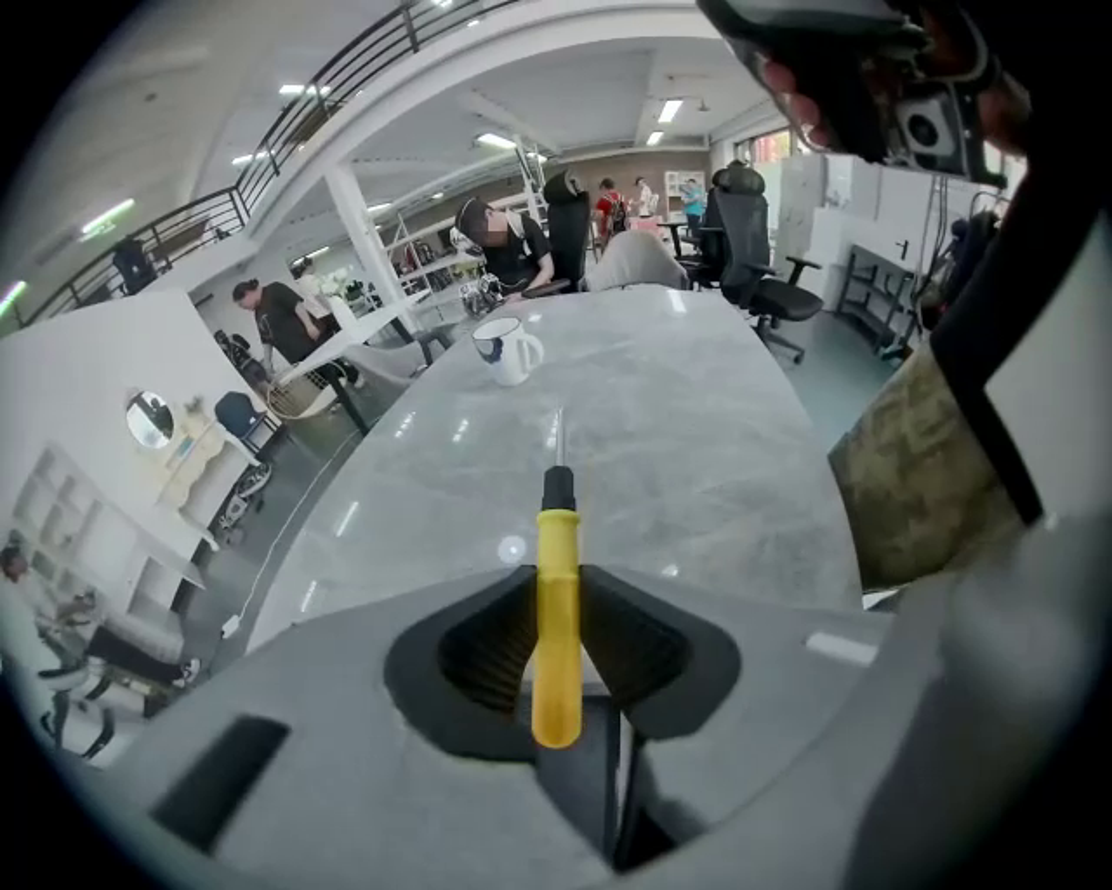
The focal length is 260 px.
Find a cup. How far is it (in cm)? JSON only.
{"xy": [511, 353], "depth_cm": 37.8}
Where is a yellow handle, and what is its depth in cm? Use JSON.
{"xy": [558, 682], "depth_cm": 7.9}
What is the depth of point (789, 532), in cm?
18.8
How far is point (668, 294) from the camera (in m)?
0.588
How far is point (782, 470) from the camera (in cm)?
23.1
